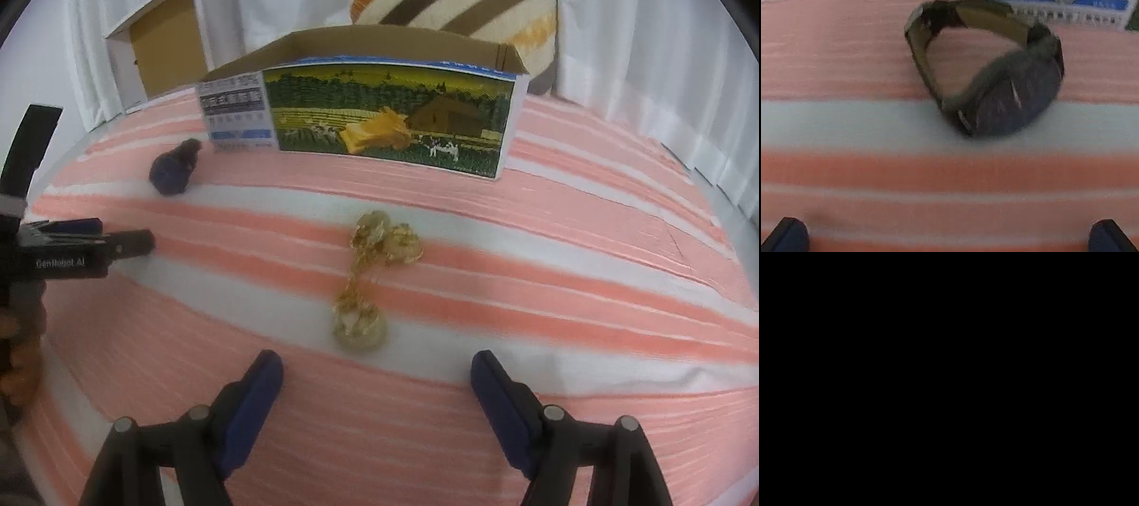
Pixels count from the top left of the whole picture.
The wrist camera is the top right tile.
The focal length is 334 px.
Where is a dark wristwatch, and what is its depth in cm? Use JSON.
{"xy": [987, 71], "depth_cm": 10.6}
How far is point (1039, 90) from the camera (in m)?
0.12
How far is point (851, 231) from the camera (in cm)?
11.0
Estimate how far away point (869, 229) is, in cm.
11.1
